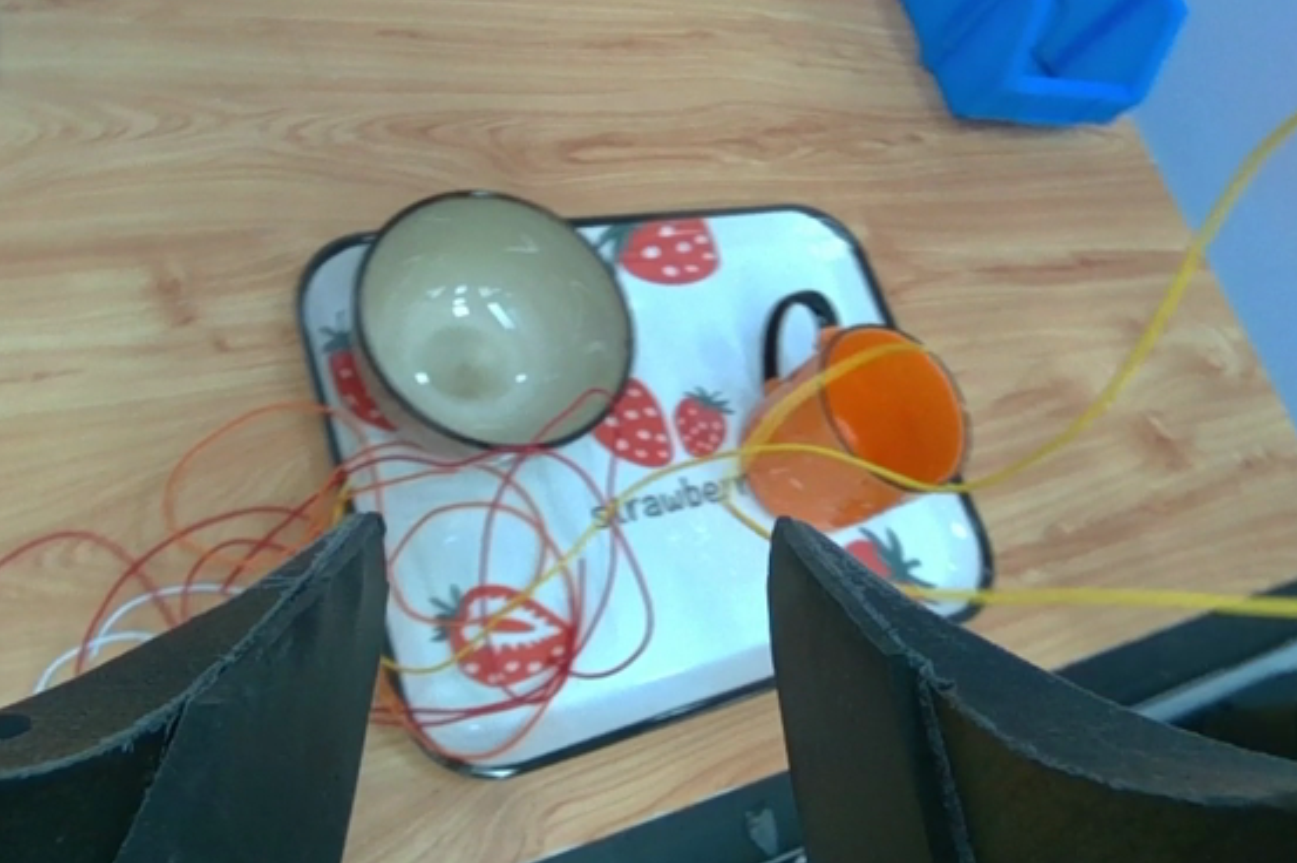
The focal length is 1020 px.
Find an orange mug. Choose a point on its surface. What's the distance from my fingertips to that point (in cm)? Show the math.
Where the fingertips would meet: pixel (576, 540), depth ~ 14.9 cm
Orange mug: pixel (883, 416), depth ~ 54.6 cm
Ahead = object depth - fingertip depth = 54.6 - 14.9 = 39.7 cm
Right of the fingertips ~ 16.2 cm
Down from the fingertips ~ -1.8 cm
Distance = sqrt(ahead**2 + right**2 + down**2) = sqrt(39.7**2 + 16.2**2 + (-1.8)**2) = 42.9 cm
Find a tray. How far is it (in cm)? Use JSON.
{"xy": [674, 634], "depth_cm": 49.8}
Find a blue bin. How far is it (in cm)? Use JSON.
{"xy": [1042, 5], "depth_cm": 67.1}
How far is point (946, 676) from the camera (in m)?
0.088
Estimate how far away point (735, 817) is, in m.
0.491
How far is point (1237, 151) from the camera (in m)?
0.842
